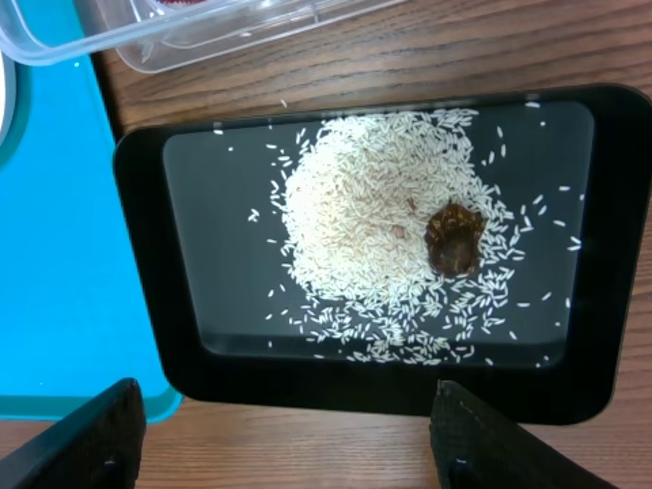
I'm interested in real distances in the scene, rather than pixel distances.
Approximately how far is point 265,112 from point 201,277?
12.4cm

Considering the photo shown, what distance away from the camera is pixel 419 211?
0.868ft

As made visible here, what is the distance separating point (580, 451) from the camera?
12.43 inches

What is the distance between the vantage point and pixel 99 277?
0.32 meters

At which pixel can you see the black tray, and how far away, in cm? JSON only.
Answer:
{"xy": [148, 272], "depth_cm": 27.6}

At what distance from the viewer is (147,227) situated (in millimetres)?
271

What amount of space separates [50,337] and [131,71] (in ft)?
0.76

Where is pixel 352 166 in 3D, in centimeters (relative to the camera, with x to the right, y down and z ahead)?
(1.5, -4.6, 26.0)

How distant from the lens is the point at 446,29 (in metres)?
0.23

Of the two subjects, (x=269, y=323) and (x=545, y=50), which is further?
(x=269, y=323)

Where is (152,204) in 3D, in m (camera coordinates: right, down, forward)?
(-0.111, -0.026, 0.273)

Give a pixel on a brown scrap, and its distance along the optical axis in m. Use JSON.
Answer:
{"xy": [454, 237], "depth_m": 0.253}

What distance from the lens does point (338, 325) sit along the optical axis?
0.30m

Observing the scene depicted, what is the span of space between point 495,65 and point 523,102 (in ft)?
0.08

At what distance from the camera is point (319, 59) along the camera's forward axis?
0.802 feet

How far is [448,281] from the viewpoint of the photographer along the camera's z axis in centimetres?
28.0

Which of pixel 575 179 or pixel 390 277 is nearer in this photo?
pixel 575 179

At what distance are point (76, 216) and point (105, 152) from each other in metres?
0.06

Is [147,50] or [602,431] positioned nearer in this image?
[147,50]
